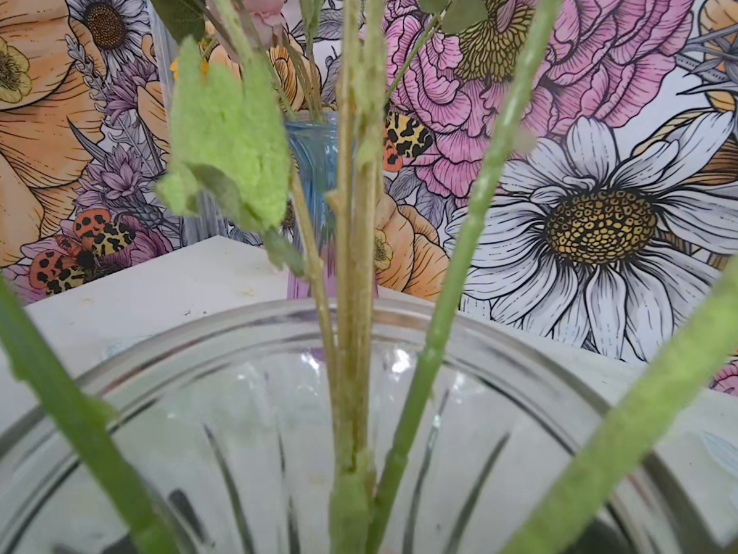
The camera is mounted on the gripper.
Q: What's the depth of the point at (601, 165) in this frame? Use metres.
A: about 0.421 m
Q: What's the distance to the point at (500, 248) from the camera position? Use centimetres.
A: about 50.7 cm
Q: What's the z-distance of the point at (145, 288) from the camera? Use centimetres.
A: about 56.9 cm
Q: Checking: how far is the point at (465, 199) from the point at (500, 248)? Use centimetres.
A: about 7.1 cm
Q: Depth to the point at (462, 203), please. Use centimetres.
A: about 51.4 cm
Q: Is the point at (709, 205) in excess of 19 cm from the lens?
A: yes
